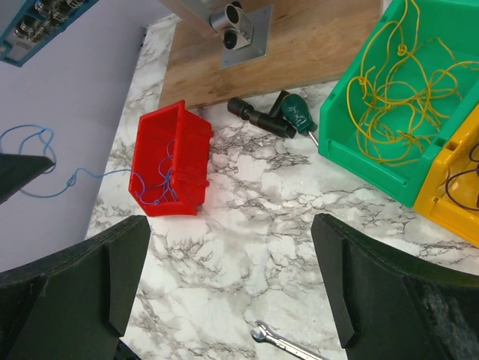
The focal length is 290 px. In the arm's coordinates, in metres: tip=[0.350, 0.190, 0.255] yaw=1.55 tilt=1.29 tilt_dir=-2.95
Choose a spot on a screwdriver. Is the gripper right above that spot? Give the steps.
Screwdriver: at (278, 127)
Going straight down, the gripper lands at: (362, 255)
Gap right in the picture ≈ -0.080 m
Gap up in the picture ≈ 0.178 m
Picture right, in the arm's axes = (cos(yaw), sin(yaw)) = (cos(1.55), sin(1.55)) = (0.021, 1.000)
Picture up, in the arm's axes = (-sin(yaw), cos(yaw)) = (-1.000, 0.021)
Move = gap right × picture right + gap up × picture up = -0.080 × (0.021, 1.000) + 0.178 × (-1.000, 0.021) = (-0.180, -0.076) m
Target = tip + move = (0.350, 0.190) + (-0.180, -0.076) = (0.170, 0.114) m
Distance to move = √((-0.180)² + (-0.076)²) = 0.195 m
Lined up (within 0.02 m)? 0.195 ≥ 0.02, so no
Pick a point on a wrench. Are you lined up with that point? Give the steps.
Wrench: at (265, 335)
Going straight down, the gripper lands at: (362, 255)
Gap right in the picture ≈ -0.135 m
Gap up in the picture ≈ -0.090 m
Picture right, in the arm's axes = (cos(yaw), sin(yaw)) = (cos(1.55), sin(1.55)) = (0.021, 1.000)
Picture up, in the arm's axes = (-sin(yaw), cos(yaw)) = (-1.000, 0.021)
Move = gap right × picture right + gap up × picture up = -0.135 × (0.021, 1.000) + (-0.090) × (-1.000, 0.021) = (0.087, -0.137) m
Target = tip + move = (0.350, 0.190) + (0.087, -0.137) = (0.437, 0.053) m
Distance to move = √(0.087² + (-0.137)²) = 0.162 m
Lined up (within 0.02 m)? 0.162 ≥ 0.02, so no
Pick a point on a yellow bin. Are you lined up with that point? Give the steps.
Yellow bin: at (435, 205)
Going straight down, the gripper lands at: (362, 255)
Gap right in the picture ≈ 0.080 m
Gap up in the picture ≈ 0.035 m
Picture right, in the arm's axes = (cos(yaw), sin(yaw)) = (cos(1.55), sin(1.55)) = (0.021, 1.000)
Picture up, in the arm's axes = (-sin(yaw), cos(yaw)) = (-1.000, 0.021)
Move = gap right × picture right + gap up × picture up = 0.080 × (0.021, 1.000) + 0.035 × (-1.000, 0.021) = (-0.033, 0.081) m
Target = tip + move = (0.350, 0.190) + (-0.033, 0.081) = (0.317, 0.271) m
Distance to move = √((-0.033)² + 0.081²) = 0.087 m
Lined up (within 0.02 m)? 0.087 ≥ 0.02, so no
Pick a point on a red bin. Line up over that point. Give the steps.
Red bin: at (187, 131)
Going straight down, the gripper lands at: (362, 255)
Gap right in the picture ≈ -0.223 m
Gap up in the picture ≈ 0.204 m
Picture right, in the arm's axes = (cos(yaw), sin(yaw)) = (cos(1.55), sin(1.55)) = (0.021, 1.000)
Picture up, in the arm's axes = (-sin(yaw), cos(yaw)) = (-1.000, 0.021)
Move = gap right × picture right + gap up × picture up = -0.223 × (0.021, 1.000) + 0.204 × (-1.000, 0.021) = (-0.209, -0.219) m
Target = tip + move = (0.350, 0.190) + (-0.209, -0.219) = (0.141, -0.029) m
Distance to move = √((-0.209)² + (-0.219)²) = 0.303 m
Lined up before the move (within 0.02 m)? 0.303 ≥ 0.02, so no
